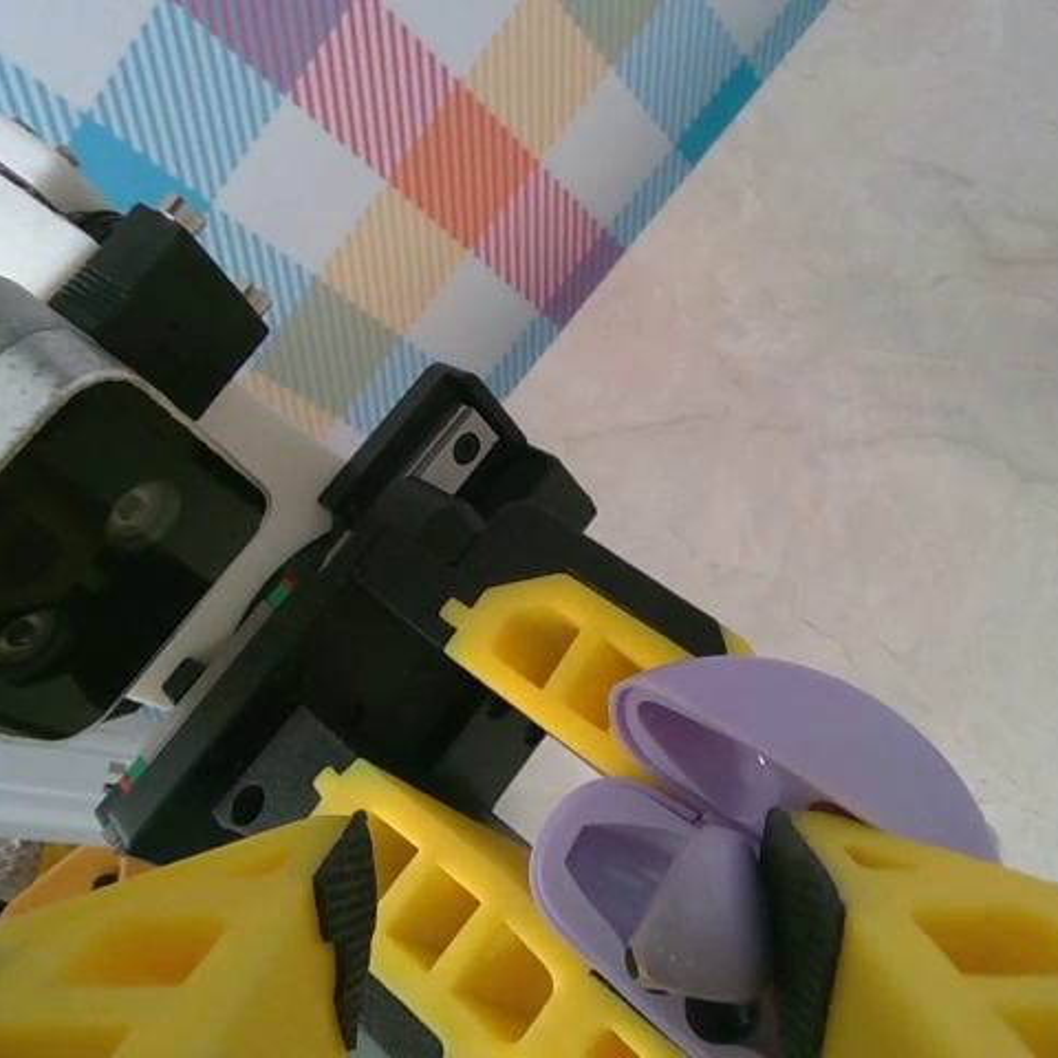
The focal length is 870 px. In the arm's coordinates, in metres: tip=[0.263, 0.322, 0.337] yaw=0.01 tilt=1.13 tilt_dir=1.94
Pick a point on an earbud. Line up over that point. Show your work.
Earbud: pixel (706, 937)
Spot straight below the gripper: (622, 873)
Gap right in the image ≈ 0.013 m
Gap up in the image ≈ -0.008 m
Image right, in the arm's axes = (cos(yaw), sin(yaw)) = (cos(0.01), sin(0.01)) = (1.000, 0.010)
Image up, in the arm's axes = (-sin(yaw), cos(yaw)) = (-0.010, 1.000)
Move = gap right × image right + gap up × image up = 0.013 × (1.000, 0.010) + (-0.008) × (-0.010, 1.000) = (0.013, -0.008) m
Target = tip + move = (0.263, 0.322) + (0.013, -0.008) = (0.276, 0.314) m
Length of the move = √(0.013² + (-0.008)²) = 0.015 m
Lined up to begin with (within 0.02 m)? 0.015 < 0.02, so yes
